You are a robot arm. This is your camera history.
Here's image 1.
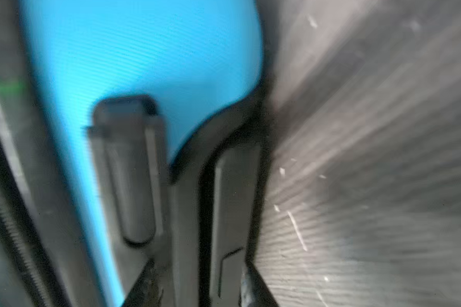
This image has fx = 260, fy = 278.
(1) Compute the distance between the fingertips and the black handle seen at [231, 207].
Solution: The gap is 29 millimetres.
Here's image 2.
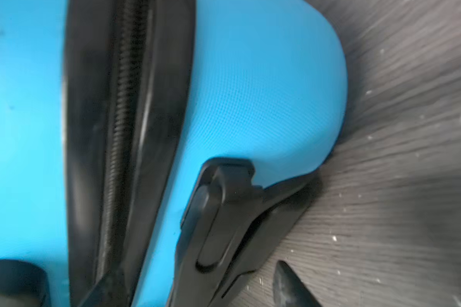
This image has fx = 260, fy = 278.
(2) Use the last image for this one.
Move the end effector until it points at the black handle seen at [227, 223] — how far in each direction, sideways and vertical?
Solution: Move 11 millimetres to the right and 9 millimetres up.
